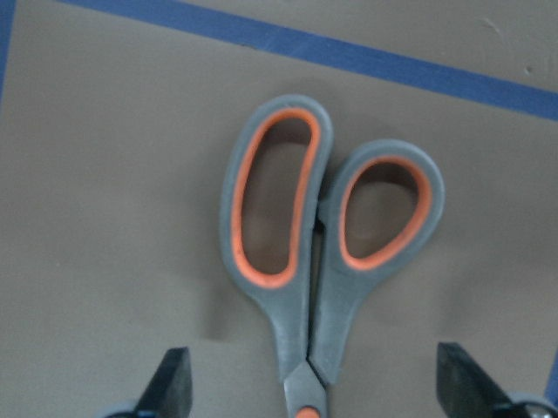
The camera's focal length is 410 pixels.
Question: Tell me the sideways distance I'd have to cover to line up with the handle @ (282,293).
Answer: 1.1cm left

